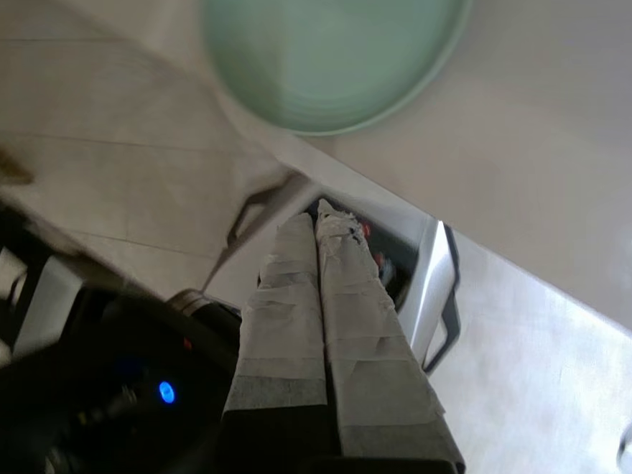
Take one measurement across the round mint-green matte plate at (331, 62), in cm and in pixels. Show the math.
Real size ≈ 17.7 cm
Edge pixels: (212, 62), (444, 62)
Size in pixels = 444 − 212 = 232 px
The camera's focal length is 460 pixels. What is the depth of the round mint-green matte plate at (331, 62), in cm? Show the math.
Depth = focal length × real size ÷ size in pixels = 460 × 17.7 ÷ 232 = 35.1 cm
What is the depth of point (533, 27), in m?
0.28
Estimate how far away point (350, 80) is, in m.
0.33
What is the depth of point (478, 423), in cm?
125.5
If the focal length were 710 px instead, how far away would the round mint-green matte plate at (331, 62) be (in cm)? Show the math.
Depth = focal length × real size ÷ size in pixels = 710 × 17.7 ÷ 232 = 54.2 cm
